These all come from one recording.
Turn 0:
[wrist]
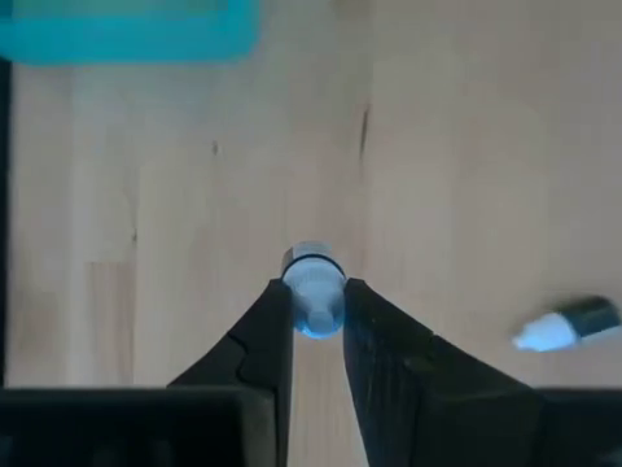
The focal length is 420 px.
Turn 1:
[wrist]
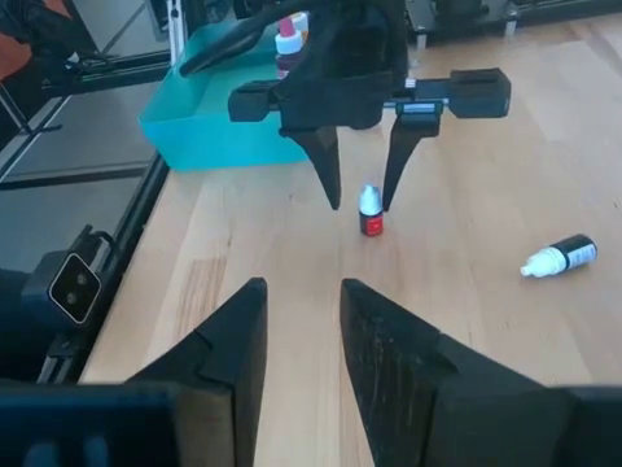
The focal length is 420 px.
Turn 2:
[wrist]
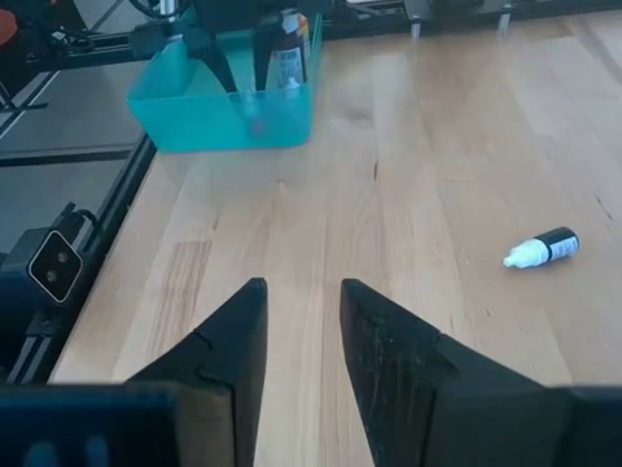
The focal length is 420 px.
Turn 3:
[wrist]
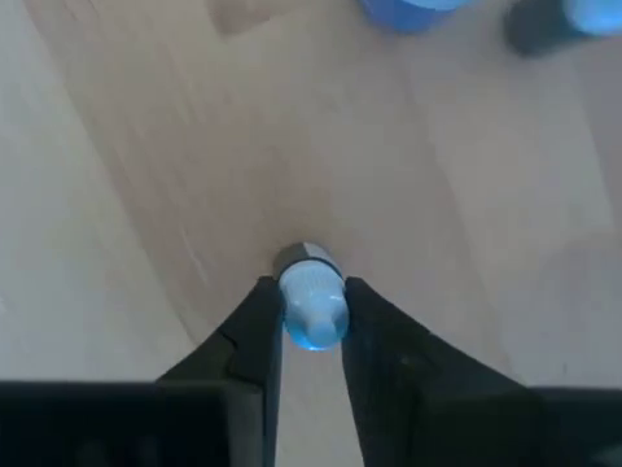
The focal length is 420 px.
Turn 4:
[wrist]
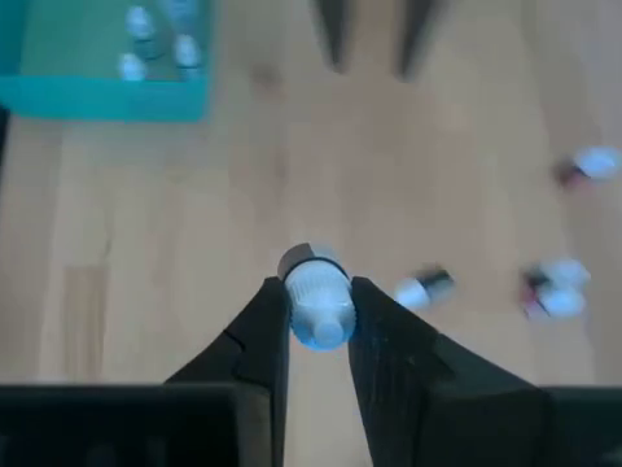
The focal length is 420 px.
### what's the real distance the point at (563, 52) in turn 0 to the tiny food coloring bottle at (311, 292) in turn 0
22.5 cm

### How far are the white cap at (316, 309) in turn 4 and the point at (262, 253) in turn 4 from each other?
24.4 cm

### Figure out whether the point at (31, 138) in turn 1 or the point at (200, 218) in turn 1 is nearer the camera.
the point at (200, 218) in turn 1

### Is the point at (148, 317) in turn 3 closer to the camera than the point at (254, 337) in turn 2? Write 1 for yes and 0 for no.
0

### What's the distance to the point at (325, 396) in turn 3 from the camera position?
13.8 cm

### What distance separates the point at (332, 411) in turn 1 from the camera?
25.4 cm

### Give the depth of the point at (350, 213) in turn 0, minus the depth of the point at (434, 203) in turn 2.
-10.9 cm

